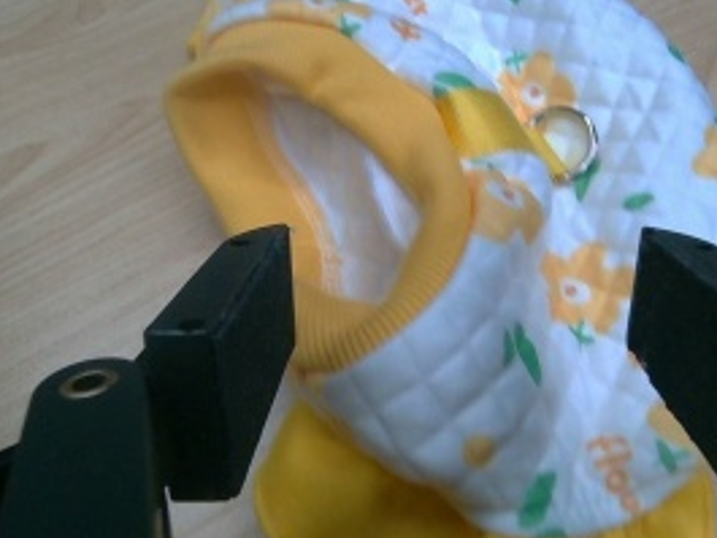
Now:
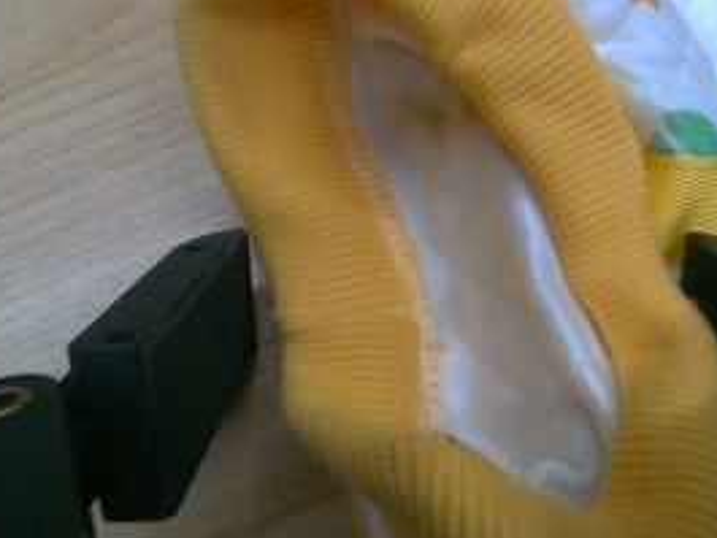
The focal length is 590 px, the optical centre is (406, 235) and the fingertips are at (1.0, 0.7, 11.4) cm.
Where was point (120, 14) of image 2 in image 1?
[134, 116]
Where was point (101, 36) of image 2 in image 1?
[124, 129]
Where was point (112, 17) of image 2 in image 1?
[130, 118]
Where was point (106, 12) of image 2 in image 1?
[126, 116]
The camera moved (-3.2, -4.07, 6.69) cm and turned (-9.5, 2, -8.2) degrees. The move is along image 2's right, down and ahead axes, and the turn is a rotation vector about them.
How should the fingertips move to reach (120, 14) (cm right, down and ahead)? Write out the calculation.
Match in image 1: (134, 116)
Lens distortion: small
Without the rotation = (134, 116) rotated by (9.5, -2, 8.2) degrees = (121, -36)
Parallax in y = -36 − 14 = -50 px
Pixels from centre = -36 − 235 = -271 px
Depth = (focal length × move down − pixels from centre × move ahead) ÷ parallax = (590 × (-4.07) − (-271) × 6.69) ÷ (-50) = (-2401.3 − (-1812.99)) ÷ (-50) = -588.31 ÷ (-50) = 11.8 cm
Right of the camera = (x − centre x) × depth ÷ focal length = (120 − 406) × 11.8 ÷ 590 = -5.7 cm
Down from the camera = (y − centre y) × depth ÷ focal length = (14 − 235) × 11.8 ÷ 590 = -4.4 cm
From the fingertips = (right, down, depth) − fingertips = (-5.7, -4.4, 11.8) − (1.0, 0.7, 11.4) = (-6.7, -5.1, 0.4) cm
Is that point where the fingertips would close? no
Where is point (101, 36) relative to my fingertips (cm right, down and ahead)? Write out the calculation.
Match in image 1: (124, 129)
Lens distortion: small
Without the rotation = (124, 129) rotated by (9.5, -2, 8.2) degrees = (109, -23)
Parallax in y = -23 − 36 = -59 px
Pixels from centre = -23 − 235 = -258 px
Depth = (focal length × move down − pixels from centre × move ahead) ÷ parallax = (590 × (-4.07) − (-258) × 6.69) ÷ (-59) = (-2401.3 − (-1726.02)) ÷ (-59) = -675.28 ÷ (-59) = 11.4 cm
Right of the camera = (x − centre x) × depth ÷ focal length = (101 − 406) × 11.4 ÷ 590 = -5.9 cm
Down from the camera = (y − centre y) × depth ÷ focal length = (36 − 235) × 11.4 ÷ 590 = -3.8 cm
From the fingertips = (right, down, depth) − fingertips = (-5.9, -3.8, 11.4) − (1.0, 0.7, 11.4) = (-6.9, -4.5, 0.0) cm
Is that point where the fingertips would close? no
